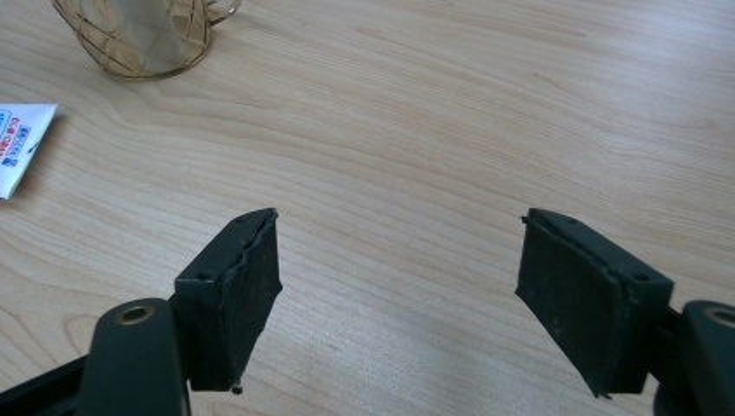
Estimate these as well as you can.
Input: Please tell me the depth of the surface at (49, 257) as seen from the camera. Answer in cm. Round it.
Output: About 15 cm
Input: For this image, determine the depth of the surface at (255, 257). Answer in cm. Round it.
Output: About 8 cm
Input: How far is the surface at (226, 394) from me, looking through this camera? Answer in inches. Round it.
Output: About 5 in
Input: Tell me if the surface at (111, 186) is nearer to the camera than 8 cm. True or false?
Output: False
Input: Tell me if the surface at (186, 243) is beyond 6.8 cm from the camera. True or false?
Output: True
